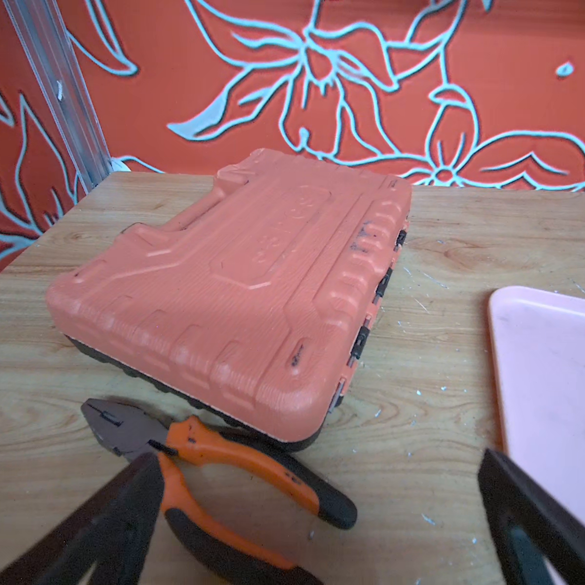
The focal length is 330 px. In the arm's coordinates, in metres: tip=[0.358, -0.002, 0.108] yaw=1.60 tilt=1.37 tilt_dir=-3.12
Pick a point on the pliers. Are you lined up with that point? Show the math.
Pliers: at (228, 455)
Where the gripper would land, going straight down: (312, 566)
Error right in the image ≈ -0.046 m
Error up in the image ≈ 0.040 m
Image right, in the arm's axes = (cos(yaw), sin(yaw)) = (cos(1.60), sin(1.60)) = (-0.029, 1.000)
Image up, in the arm's axes = (-sin(yaw), cos(yaw)) = (-1.000, -0.029)
Move = error right × image right + error up × image up = -0.046 × (-0.029, 1.000) + 0.040 × (-1.000, -0.029) = (-0.039, -0.047) m
New position = tip + move = (0.358, -0.002) + (-0.039, -0.047) = (0.319, -0.049) m
Distance to move = √((-0.039)² + (-0.047)²) = 0.061 m
Lined up (within 0.02 m)? 0.061 ≥ 0.02, so no
